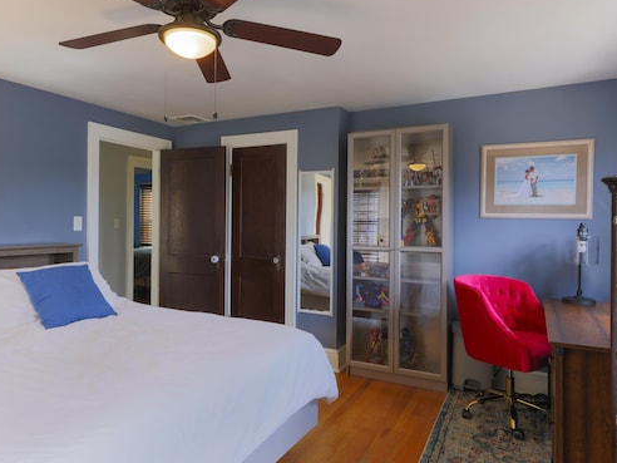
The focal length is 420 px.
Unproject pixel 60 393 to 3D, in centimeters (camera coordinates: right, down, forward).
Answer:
(-87, 57, 143)

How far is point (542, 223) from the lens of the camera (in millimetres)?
3367

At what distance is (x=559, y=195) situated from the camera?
3305 mm

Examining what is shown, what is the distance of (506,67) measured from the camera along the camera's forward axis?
287cm

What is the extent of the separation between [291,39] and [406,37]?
0.85m

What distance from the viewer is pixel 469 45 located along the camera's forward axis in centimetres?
251

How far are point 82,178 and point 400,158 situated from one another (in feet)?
8.93

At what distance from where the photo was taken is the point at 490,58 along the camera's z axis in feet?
8.90

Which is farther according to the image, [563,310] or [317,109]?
[317,109]

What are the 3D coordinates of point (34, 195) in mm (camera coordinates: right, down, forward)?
(-2152, -285, 3161)

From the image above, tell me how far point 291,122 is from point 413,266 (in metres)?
1.72

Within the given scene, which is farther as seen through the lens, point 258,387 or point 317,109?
point 317,109

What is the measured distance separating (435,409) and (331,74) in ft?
8.18

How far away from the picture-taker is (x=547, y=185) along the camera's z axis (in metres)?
3.34

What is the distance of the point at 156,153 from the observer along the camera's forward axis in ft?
14.5

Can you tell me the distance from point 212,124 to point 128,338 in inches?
109

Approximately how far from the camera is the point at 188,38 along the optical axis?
1.74 meters

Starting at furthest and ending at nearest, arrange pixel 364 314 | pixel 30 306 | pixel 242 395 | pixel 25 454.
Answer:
1. pixel 364 314
2. pixel 30 306
3. pixel 242 395
4. pixel 25 454

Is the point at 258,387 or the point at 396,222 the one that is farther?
the point at 396,222

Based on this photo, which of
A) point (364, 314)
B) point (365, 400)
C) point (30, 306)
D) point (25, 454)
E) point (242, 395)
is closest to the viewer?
point (25, 454)

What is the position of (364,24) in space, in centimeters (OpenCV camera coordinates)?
(29, -109, 223)

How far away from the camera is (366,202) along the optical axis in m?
3.67

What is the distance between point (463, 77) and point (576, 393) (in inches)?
84.2
